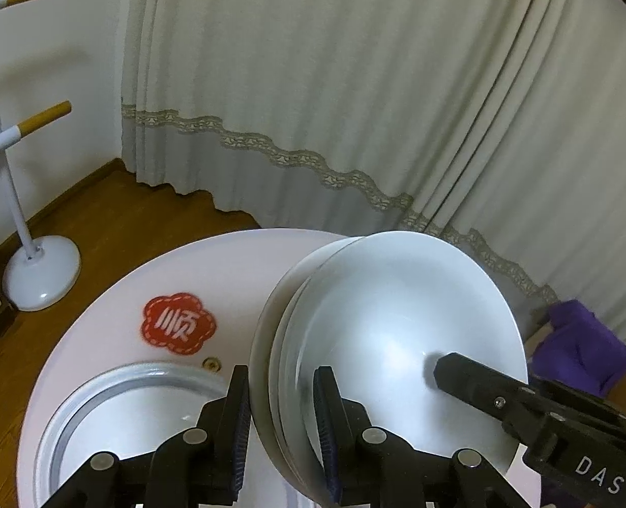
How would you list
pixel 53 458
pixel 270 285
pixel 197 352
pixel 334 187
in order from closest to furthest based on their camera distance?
pixel 53 458 → pixel 197 352 → pixel 270 285 → pixel 334 187

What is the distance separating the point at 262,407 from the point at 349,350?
53 mm

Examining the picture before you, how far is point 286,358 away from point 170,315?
23.6 centimetres

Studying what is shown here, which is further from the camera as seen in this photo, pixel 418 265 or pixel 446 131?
pixel 446 131

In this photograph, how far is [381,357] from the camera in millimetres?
141

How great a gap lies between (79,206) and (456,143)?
160.4 centimetres

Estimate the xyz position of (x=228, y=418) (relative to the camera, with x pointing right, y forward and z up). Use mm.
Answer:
(-23, 77, -46)

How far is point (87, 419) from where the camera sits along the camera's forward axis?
169 mm

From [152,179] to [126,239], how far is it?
0.37 metres

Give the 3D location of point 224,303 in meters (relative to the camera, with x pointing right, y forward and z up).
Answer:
(-0.093, 0.318, -0.051)

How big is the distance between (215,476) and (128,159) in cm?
174.2

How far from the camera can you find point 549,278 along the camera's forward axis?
1.04 meters

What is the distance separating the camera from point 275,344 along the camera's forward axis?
101 mm

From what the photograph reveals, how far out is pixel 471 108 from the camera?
801 millimetres

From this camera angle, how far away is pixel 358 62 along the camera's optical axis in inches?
33.86

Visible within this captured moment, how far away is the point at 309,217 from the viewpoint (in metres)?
1.30

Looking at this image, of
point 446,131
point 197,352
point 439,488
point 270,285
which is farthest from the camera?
point 446,131

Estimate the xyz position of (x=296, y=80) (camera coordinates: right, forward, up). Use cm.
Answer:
(-4.0, 96.0, 59.7)

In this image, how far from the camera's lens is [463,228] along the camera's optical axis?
1.06 metres

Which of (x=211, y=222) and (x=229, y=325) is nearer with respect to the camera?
(x=229, y=325)

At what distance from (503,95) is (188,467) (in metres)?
1.03

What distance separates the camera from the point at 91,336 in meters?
0.25

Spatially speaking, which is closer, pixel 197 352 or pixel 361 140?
pixel 197 352
